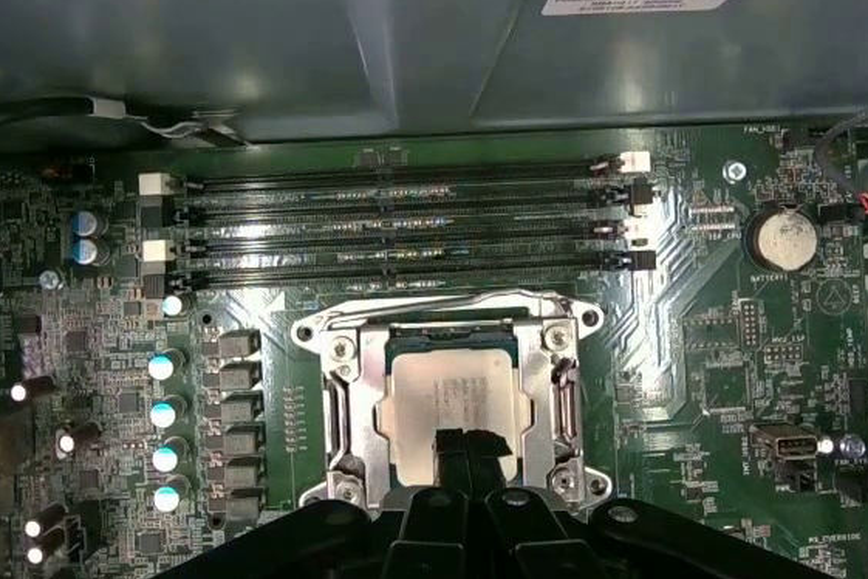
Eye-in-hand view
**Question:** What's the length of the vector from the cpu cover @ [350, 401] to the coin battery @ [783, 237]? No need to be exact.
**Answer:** Just about 0.15 meters.

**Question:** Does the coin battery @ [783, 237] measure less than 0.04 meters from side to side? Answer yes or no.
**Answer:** Yes.

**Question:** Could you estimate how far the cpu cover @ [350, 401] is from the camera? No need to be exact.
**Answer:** Depth: 0.20 meters.

